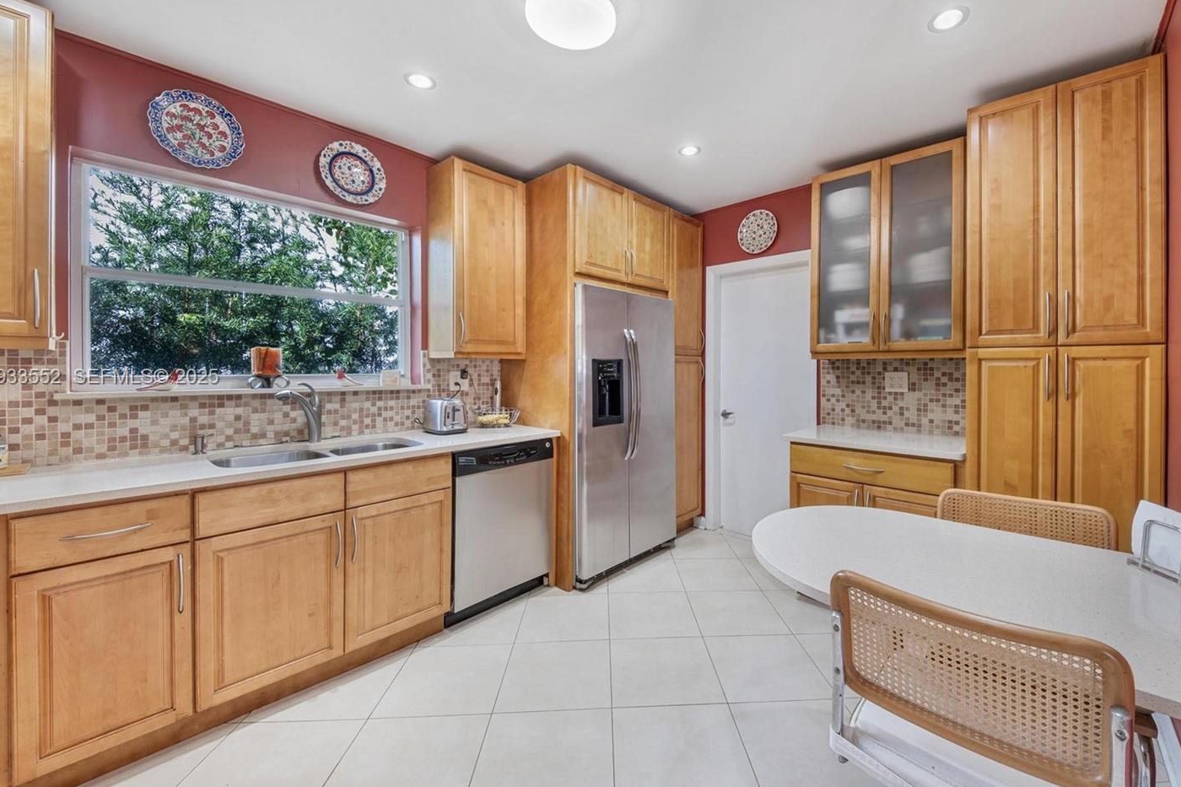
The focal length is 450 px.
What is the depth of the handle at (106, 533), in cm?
135.6
